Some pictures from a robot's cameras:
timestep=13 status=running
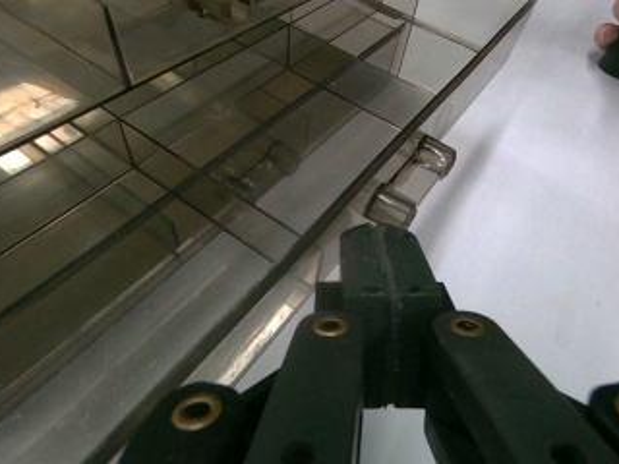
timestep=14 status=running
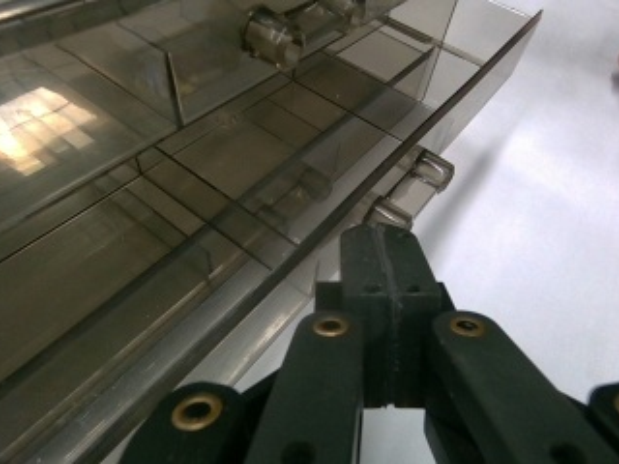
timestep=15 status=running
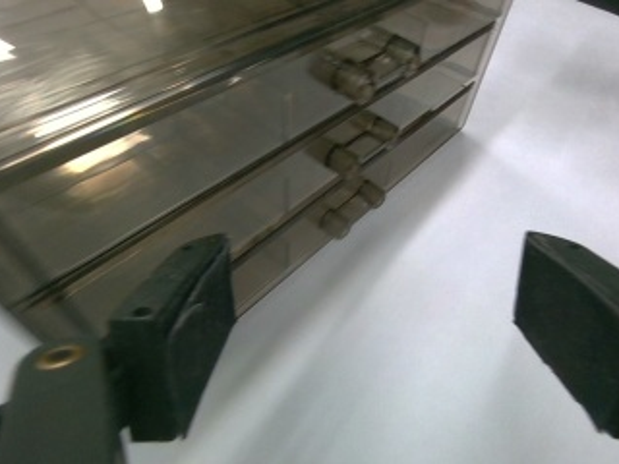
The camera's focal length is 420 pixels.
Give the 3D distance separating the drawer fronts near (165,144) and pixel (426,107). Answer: 5.8 inches.
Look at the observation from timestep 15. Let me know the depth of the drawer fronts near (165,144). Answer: 3.2 inches.
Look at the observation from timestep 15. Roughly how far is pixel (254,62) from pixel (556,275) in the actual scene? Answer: 3.3 inches.
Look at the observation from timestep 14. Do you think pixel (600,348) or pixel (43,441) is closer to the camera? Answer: Pixel (43,441).
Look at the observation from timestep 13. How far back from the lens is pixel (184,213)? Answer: 6.6 inches.
